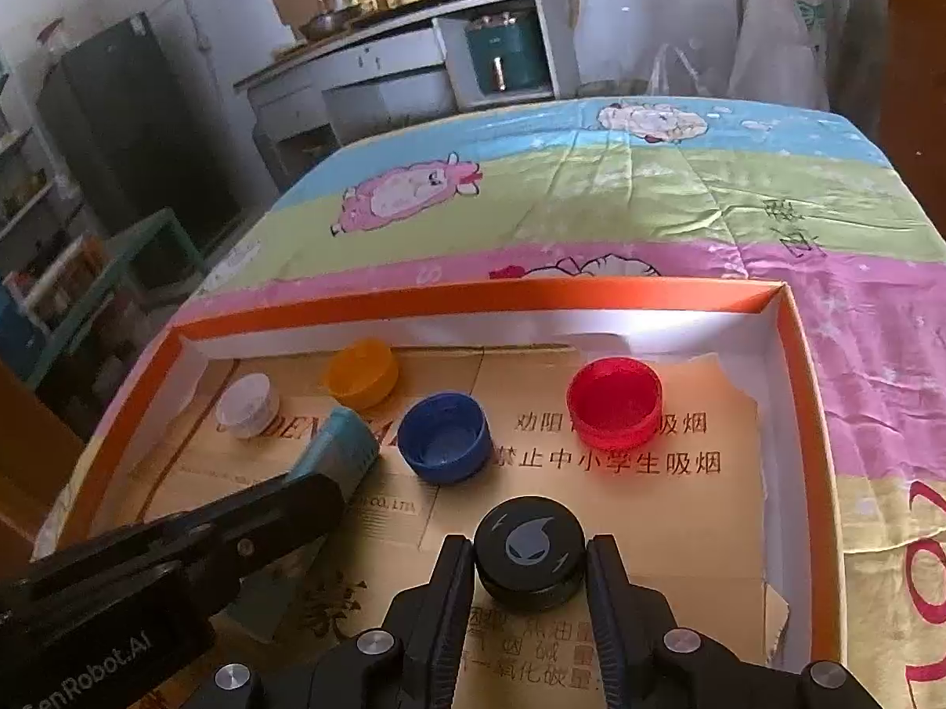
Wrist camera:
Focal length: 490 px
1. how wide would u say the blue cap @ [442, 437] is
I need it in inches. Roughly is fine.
1 inch
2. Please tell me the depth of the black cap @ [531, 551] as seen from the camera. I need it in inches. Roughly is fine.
5 inches
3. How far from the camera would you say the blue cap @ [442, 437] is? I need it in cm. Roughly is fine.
16 centimeters
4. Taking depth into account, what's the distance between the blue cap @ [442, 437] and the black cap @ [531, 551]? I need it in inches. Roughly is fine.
2 inches
